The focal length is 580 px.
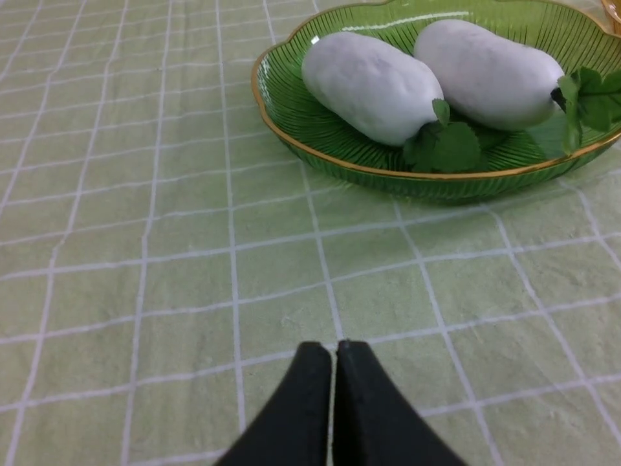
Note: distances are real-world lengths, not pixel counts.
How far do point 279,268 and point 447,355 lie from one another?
0.098 metres

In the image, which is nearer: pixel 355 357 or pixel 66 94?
pixel 355 357

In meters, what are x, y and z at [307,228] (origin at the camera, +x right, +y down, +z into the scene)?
(-0.002, -0.002, 0.325)

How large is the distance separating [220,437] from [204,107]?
0.884 feet

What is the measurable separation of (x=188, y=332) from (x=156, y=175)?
0.448 feet

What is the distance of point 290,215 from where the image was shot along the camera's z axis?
1.099 ft

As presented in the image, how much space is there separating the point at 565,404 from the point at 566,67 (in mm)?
264

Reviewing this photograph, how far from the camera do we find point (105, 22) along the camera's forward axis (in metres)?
0.572

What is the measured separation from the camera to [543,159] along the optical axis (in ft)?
1.141

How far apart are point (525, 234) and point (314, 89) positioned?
6.87 inches

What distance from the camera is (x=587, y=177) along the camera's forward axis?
333mm

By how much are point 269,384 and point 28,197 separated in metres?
0.218

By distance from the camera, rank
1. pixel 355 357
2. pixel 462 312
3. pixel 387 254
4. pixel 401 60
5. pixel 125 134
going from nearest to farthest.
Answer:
1. pixel 355 357
2. pixel 462 312
3. pixel 387 254
4. pixel 401 60
5. pixel 125 134

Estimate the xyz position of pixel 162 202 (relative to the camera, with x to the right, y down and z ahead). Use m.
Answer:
(-0.089, -0.018, 0.356)

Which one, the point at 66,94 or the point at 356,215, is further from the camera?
the point at 66,94

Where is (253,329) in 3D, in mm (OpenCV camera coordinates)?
(-27, 46, 276)

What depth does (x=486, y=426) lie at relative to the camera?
0.229m

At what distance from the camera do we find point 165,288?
0.301 metres

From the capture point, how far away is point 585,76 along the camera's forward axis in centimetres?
31.8

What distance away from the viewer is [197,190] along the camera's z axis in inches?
14.23

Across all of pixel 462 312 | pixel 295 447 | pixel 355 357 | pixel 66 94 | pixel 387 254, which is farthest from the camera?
pixel 66 94

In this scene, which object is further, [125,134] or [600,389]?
[125,134]

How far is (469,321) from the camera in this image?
0.874 feet
